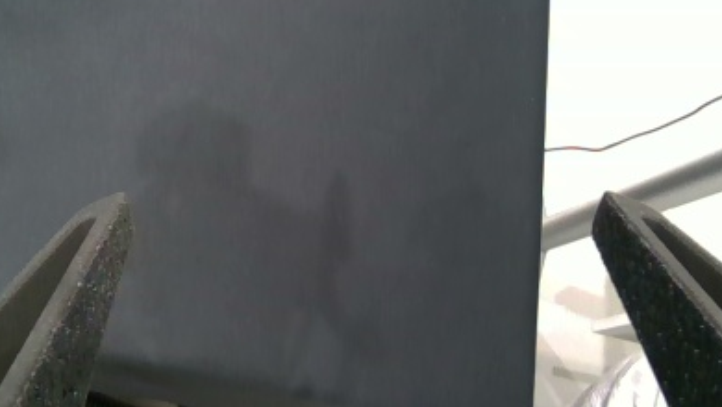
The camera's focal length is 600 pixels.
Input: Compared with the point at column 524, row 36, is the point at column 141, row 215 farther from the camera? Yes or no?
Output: No
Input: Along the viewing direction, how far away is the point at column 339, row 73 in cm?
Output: 39.2 centimetres
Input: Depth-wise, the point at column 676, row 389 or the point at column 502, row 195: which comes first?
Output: The point at column 676, row 389
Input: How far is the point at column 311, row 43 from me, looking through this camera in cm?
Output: 39.0 centimetres
